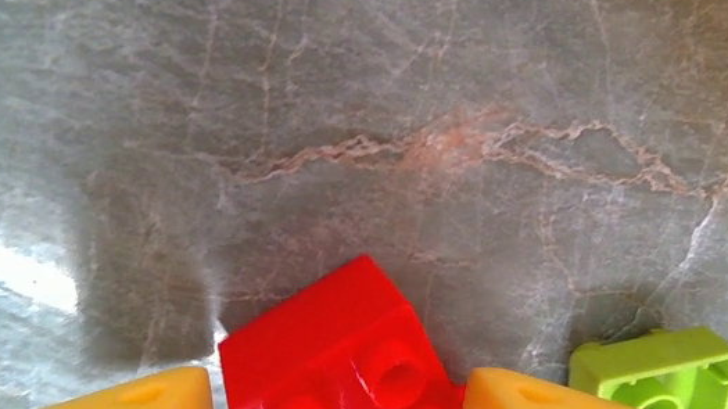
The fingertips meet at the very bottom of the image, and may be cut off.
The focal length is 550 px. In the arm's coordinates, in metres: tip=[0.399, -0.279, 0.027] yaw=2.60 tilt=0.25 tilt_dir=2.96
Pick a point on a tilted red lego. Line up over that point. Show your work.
Tilted red lego: at (337, 391)
Where the gripper would land: (337, 393)
Offset right in the image ≈ -0.001 m
Offset up in the image ≈ 0.006 m
Image right, in the arm's axes = (cos(yaw), sin(yaw)) = (cos(2.60), sin(2.60)) = (-0.857, 0.516)
Image up, in the arm's axes = (-sin(yaw), cos(yaw)) = (-0.516, -0.857)
Move = offset right · image right + offset up · image up = -0.001 · (-0.857, 0.516) + 0.006 · (-0.516, -0.857) = (-0.002, -0.006) m
Goal = tip + move = (0.399, -0.279) + (-0.002, -0.006) = (0.397, -0.285) m
Length of the move = √((-0.002)² + (-0.006)²) = 0.006 m
Lined up before the move (within 0.02 m)? 0.006 < 0.02, so yes
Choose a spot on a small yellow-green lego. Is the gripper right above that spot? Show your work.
Small yellow-green lego: at (659, 373)
Where the gripper would land: (337, 393)
Offset right in the image ≈ 0.063 m
Offset up in the image ≈ -0.005 m (measured in the arm's xy plane; from this camera angle, the point appears above the landing spot)
Image right, in the arm's axes = (cos(yaw), sin(yaw)) = (cos(2.60), sin(2.60)) = (-0.857, 0.516)
Image up, in the arm's axes = (-sin(yaw), cos(yaw)) = (-0.516, -0.857)
Move = offset right · image right + offset up · image up = 0.063 · (-0.857, 0.516) + (-0.005) · (-0.516, -0.857) = (-0.051, 0.037) m
Goal = tip + move = (0.399, -0.279) + (-0.051, 0.037) = (0.348, -0.242) m
Length of the move = √((-0.051)² + 0.037²) = 0.063 m
Lined up (within 0.02 m)? 0.063 ≥ 0.02, so no
